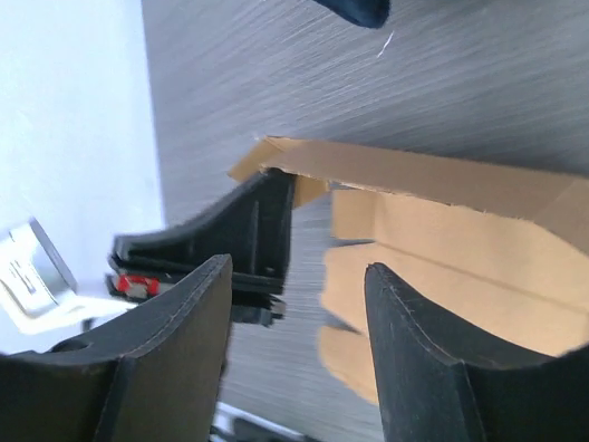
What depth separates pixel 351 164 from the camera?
250 mm

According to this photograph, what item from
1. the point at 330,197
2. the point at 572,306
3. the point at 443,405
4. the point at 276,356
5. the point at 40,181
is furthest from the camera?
the point at 40,181

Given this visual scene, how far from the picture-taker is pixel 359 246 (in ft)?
1.306

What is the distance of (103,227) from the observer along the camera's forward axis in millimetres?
676

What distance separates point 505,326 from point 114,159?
1.984 ft

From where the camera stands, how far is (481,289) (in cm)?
31.8

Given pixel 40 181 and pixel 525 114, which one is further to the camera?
pixel 40 181

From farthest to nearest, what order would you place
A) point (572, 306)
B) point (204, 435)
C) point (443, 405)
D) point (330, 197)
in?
point (330, 197) → point (572, 306) → point (204, 435) → point (443, 405)

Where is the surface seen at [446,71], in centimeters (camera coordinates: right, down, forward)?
(11.4, -11.2, 32.4)

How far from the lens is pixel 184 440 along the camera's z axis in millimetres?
95

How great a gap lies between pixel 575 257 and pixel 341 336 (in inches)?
8.65

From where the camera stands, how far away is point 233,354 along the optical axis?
1.842 ft

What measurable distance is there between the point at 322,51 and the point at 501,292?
265 mm

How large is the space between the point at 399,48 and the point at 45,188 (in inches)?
20.71

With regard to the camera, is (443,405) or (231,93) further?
(231,93)

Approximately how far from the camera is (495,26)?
0.295 meters

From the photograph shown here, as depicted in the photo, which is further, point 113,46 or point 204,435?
point 113,46

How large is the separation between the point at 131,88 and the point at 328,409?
57.3 cm

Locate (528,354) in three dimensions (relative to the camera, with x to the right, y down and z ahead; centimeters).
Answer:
(3.9, 2.3, 7.2)

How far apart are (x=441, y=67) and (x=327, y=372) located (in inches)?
11.92

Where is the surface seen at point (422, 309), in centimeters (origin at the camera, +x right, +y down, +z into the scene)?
(2.9, 2.0, 10.0)

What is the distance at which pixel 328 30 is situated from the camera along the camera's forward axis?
40.3cm

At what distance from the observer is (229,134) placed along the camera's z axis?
1.736ft
